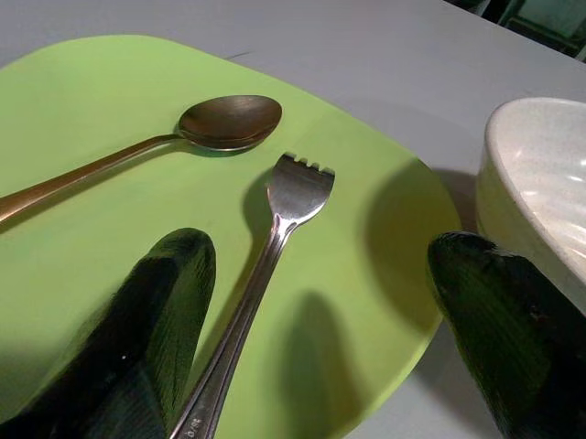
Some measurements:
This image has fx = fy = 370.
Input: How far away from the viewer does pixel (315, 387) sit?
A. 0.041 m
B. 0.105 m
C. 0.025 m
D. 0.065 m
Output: B. 0.105 m
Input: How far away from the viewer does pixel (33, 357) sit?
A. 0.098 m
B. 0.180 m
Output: A. 0.098 m
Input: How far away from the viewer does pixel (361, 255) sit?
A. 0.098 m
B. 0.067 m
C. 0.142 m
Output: C. 0.142 m
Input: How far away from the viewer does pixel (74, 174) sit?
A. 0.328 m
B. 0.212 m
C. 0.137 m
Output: C. 0.137 m
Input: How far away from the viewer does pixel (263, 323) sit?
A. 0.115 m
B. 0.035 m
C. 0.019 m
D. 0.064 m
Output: A. 0.115 m
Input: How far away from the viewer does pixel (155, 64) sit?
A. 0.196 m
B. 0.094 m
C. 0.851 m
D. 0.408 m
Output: A. 0.196 m
